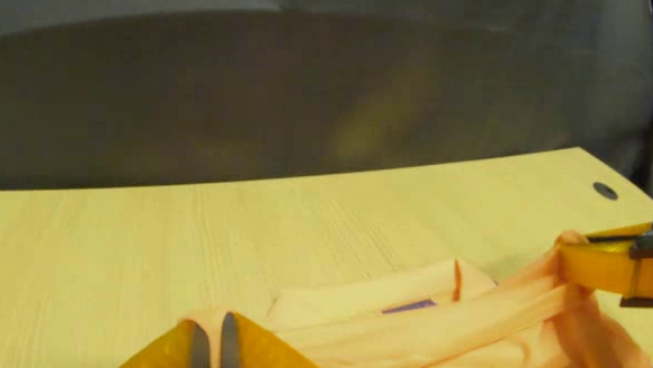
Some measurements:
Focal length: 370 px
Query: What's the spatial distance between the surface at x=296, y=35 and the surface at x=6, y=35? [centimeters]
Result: Roughly 28.4 centimeters
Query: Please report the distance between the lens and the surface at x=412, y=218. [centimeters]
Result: Roughly 34.2 centimeters
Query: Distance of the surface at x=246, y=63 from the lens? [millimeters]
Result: Roughly 307 millimeters
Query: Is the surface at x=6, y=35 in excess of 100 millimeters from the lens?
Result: Yep
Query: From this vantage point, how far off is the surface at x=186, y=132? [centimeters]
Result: Roughly 32.2 centimeters
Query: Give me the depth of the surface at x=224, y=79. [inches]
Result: Roughly 12.1 inches
